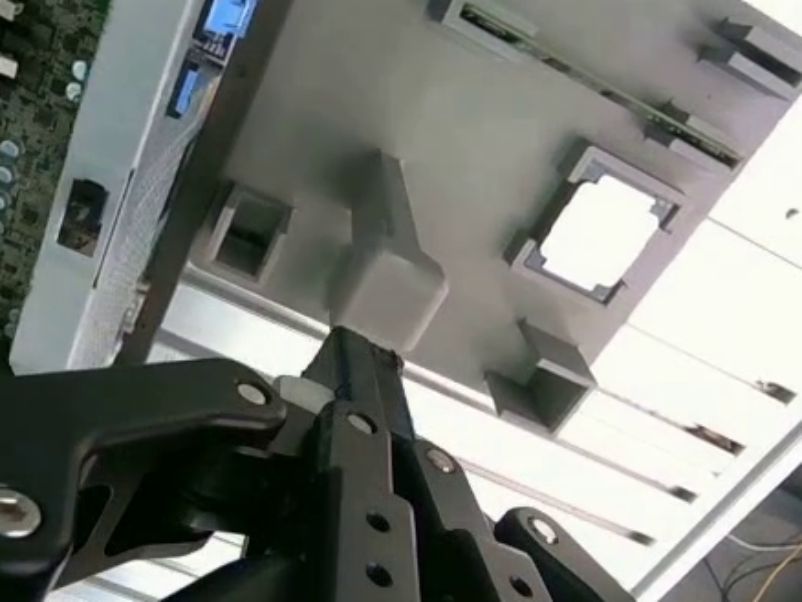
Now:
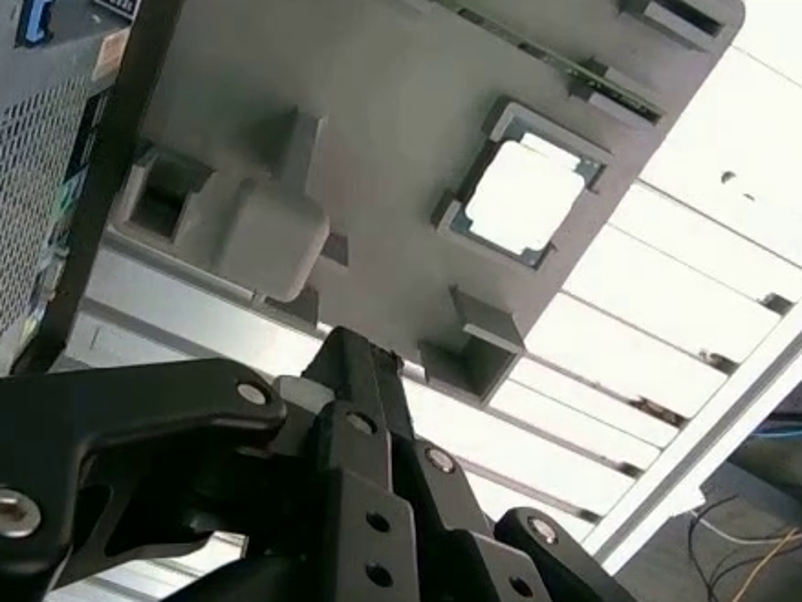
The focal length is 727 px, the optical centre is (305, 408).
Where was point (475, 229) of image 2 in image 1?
[548, 266]
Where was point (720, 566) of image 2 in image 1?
[734, 572]
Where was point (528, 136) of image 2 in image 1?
[605, 178]
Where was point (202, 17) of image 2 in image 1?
[290, 63]
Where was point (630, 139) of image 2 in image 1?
[705, 182]
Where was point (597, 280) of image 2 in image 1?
[663, 314]
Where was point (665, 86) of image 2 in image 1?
[743, 132]
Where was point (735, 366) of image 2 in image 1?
[791, 395]
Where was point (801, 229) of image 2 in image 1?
out of view
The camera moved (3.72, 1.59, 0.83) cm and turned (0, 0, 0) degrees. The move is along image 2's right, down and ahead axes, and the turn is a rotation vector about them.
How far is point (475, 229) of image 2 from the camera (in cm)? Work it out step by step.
Same point in image 1: (548, 266)
Lens distortion: small
Corrected for the turn = (548, 266) rotated by (0, 0, 0) degrees = (548, 266)
Parallax in x = 548 − 475 = 73 px
Pixels from centre = 548 − 305 = 243 px
Depth = (focal length × move right − pixels from centre × move ahead) ÷ parallax = (727 × 3.72 − 243 × 0.83) ÷ 73 = (2704.44 − 201.69) ÷ 73 = 2502.75 ÷ 73 = 34.3 cm
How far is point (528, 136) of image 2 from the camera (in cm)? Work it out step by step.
Same point in image 1: (605, 178)
Lens distortion: small
Corrected for the turn = (605, 178) rotated by (0, 0, 0) degrees = (605, 178)
Parallax in x = 605 − 528 = 77 px
Pixels from centre = 605 − 305 = 300 px
Depth = (focal length × move right − pixels from centre × move ahead) ÷ parallax = (727 × 3.72 − 300 × 0.83) ÷ 77 = (2704.44 − 249) ÷ 77 = 2455.44 ÷ 77 = 31.9 cm
